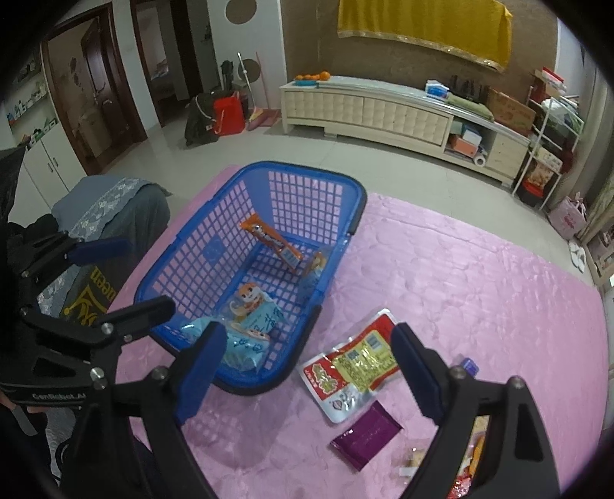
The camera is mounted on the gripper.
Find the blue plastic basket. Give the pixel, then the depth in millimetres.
(345, 192), 274 mm
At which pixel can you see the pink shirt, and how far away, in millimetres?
Can't see any pink shirt.
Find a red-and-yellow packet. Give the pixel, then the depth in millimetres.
(353, 365), 252 mm
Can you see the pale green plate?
No.
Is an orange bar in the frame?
Yes.
